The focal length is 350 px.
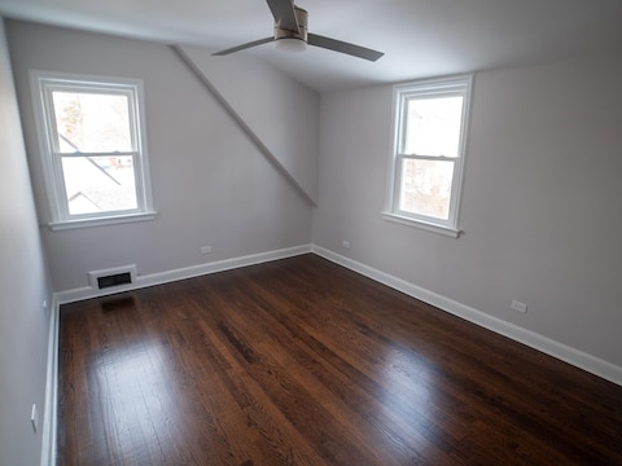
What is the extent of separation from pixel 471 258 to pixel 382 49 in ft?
6.70

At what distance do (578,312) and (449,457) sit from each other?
1.62 meters

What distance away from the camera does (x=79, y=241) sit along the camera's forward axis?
11.9ft

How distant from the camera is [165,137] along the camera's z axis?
3844 mm

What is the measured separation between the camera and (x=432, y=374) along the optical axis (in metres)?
2.56

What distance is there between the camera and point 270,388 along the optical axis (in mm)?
2413

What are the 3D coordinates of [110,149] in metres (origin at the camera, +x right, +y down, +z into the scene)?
(-2.01, -0.84, 3.66)

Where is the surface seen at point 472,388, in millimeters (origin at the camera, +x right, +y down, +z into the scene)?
(1137, 1096, 2406)

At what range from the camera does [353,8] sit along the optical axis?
2.38 metres

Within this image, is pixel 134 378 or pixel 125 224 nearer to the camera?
pixel 134 378

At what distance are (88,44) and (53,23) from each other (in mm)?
279

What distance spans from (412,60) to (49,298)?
152 inches

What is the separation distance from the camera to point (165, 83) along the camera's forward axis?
373 centimetres

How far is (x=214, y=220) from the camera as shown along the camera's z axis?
4.40 metres

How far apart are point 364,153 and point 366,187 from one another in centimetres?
41

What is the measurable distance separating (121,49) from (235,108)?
1.17 meters

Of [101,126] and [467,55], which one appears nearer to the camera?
[467,55]

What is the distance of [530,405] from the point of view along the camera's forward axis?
7.39ft

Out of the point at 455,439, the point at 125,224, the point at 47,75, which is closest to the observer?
the point at 455,439

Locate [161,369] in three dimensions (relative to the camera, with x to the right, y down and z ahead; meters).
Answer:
(-1.09, 1.00, 2.63)

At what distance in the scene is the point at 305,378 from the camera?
8.26ft

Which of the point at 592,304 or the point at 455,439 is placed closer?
the point at 455,439

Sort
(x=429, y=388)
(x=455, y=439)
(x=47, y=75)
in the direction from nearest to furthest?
1. (x=455, y=439)
2. (x=429, y=388)
3. (x=47, y=75)
